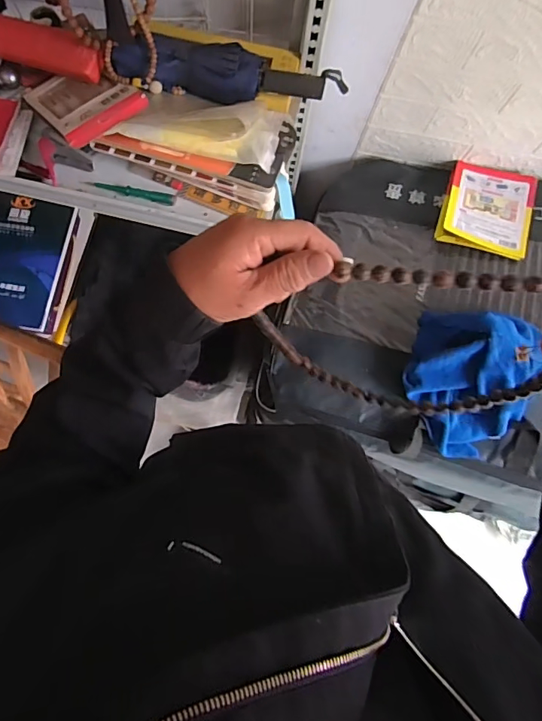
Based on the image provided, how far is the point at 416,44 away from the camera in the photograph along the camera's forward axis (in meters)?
0.704

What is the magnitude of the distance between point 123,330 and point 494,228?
801mm

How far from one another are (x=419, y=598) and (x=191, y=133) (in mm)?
578

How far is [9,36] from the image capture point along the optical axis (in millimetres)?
622

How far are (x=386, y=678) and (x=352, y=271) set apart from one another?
22.7cm

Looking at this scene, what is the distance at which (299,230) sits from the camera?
32.9 centimetres

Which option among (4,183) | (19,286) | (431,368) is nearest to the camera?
(4,183)

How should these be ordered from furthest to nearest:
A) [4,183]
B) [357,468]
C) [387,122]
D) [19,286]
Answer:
[19,286] > [387,122] > [4,183] > [357,468]

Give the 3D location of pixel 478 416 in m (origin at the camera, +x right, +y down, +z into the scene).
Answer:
(0.330, 0.079, 0.827)

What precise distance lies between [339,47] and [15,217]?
3.202 feet

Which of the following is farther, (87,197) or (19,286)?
(19,286)

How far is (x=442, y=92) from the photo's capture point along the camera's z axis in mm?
794

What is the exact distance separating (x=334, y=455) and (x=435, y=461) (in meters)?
0.420

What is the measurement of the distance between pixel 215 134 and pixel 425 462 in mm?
626

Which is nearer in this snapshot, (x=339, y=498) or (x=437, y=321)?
(x=339, y=498)

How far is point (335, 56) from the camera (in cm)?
74.1

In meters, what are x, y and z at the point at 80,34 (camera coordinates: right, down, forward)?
(-0.270, -0.466, 0.572)

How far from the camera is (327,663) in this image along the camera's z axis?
0.218 meters

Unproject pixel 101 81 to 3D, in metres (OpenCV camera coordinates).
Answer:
(-0.260, -0.432, 0.634)

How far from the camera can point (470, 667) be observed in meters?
0.278

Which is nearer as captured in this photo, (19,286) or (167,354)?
(167,354)

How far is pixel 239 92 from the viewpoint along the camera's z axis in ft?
2.080

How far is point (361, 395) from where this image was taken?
0.498 meters
